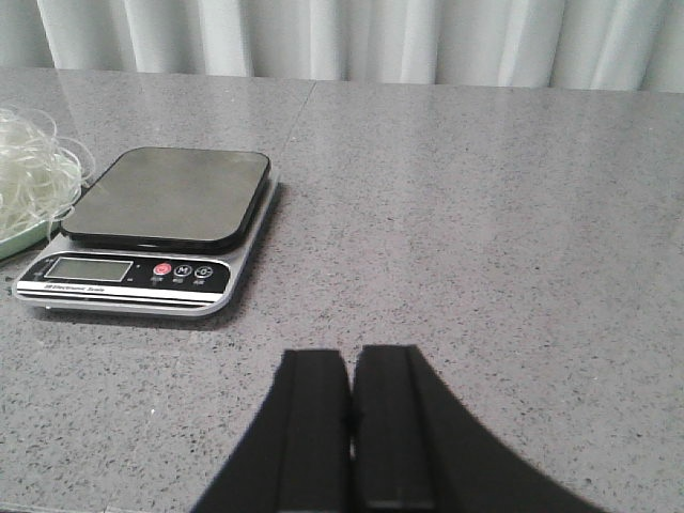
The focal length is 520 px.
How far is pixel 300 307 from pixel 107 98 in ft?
1.621

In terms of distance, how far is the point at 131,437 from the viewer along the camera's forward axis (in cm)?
28.6

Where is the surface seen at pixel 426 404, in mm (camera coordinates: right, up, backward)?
(14, -26, -85)

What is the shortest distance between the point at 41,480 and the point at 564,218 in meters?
0.422

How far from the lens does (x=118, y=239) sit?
0.381m

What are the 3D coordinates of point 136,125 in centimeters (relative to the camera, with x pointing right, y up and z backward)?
(-24.1, 14.1, -63.2)

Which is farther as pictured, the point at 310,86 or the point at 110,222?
the point at 310,86

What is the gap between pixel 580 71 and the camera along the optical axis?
735 millimetres

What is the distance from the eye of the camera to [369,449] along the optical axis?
0.260ft

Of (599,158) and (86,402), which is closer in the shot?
(86,402)

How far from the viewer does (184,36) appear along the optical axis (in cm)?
79.4

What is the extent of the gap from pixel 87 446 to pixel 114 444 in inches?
0.57

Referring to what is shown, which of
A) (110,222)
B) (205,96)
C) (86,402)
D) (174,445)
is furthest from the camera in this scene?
(205,96)

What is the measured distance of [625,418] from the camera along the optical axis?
0.969 ft

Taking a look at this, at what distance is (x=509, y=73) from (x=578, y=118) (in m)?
0.138

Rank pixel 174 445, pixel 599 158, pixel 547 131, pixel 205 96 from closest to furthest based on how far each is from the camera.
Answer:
1. pixel 174 445
2. pixel 599 158
3. pixel 547 131
4. pixel 205 96

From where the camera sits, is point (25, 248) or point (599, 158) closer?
point (25, 248)

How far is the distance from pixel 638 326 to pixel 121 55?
79.2 centimetres

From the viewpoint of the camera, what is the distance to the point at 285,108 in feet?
2.216

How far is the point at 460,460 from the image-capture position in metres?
0.071

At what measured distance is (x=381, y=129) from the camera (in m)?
0.621

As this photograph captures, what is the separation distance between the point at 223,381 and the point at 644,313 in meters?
0.285

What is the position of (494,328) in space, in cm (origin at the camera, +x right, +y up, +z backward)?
(10.4, -5.6, -35.2)
